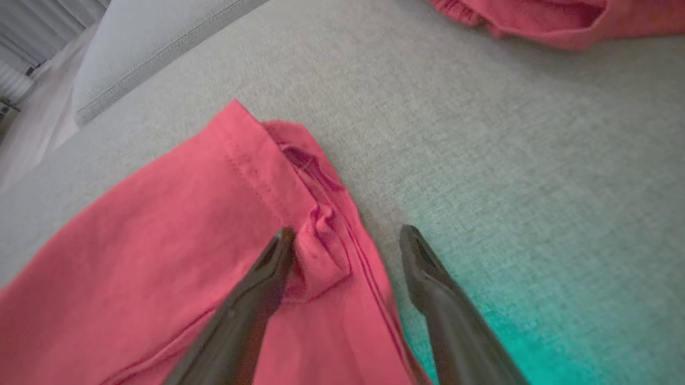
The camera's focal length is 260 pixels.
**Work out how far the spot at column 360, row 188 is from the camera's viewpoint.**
0.110 metres

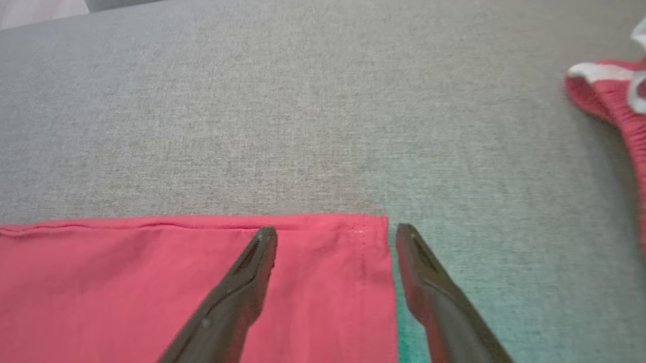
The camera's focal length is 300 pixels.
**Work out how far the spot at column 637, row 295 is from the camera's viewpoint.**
0.110 metres

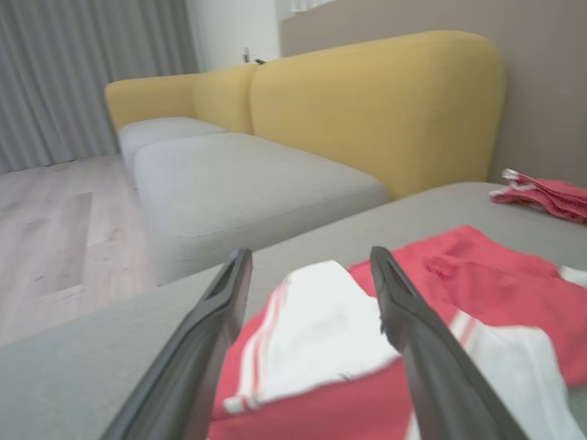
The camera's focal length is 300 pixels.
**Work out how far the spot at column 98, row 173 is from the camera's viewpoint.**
2.450 metres

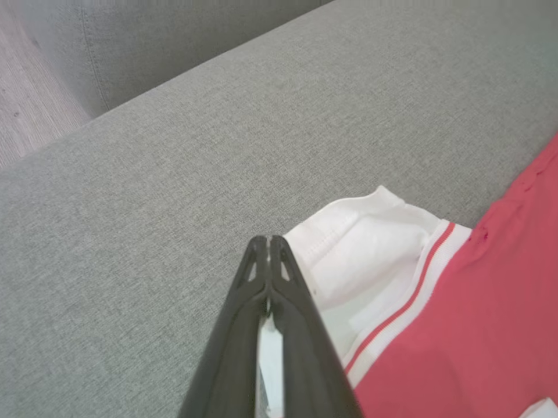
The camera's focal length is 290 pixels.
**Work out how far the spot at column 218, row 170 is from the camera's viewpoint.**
0.189 metres

